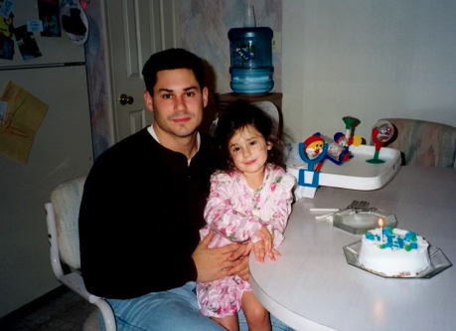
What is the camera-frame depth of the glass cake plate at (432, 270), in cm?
107.6
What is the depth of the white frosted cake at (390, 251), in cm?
103.0
